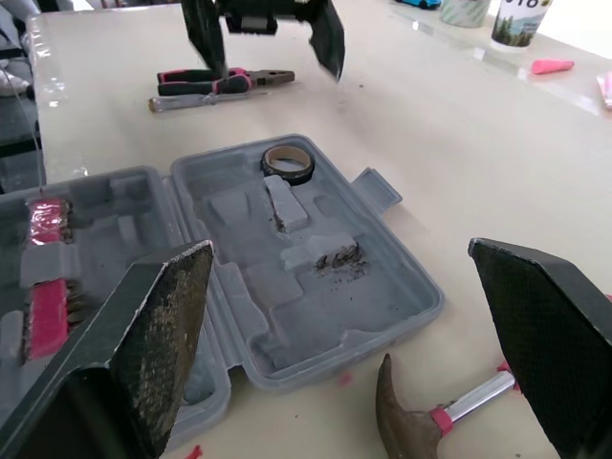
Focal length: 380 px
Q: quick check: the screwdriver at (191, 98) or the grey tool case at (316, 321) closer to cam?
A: The grey tool case is in front.
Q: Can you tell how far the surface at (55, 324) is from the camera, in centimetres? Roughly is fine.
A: Close to 19 cm.
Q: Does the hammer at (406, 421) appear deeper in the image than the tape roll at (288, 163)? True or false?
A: false
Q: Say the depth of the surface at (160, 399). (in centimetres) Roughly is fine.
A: Roughly 7 cm from the viewpoint.
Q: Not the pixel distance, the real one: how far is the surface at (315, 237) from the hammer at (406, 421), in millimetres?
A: Approximately 122 mm.
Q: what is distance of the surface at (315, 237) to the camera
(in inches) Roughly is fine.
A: That's 10 in.
